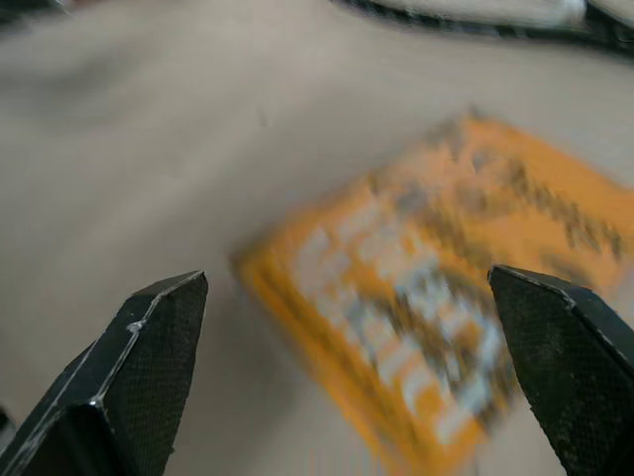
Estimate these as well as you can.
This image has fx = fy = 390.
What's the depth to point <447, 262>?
0.196 m

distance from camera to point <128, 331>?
0.067 m

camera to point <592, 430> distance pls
0.064 m

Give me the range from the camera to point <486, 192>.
0.227 m

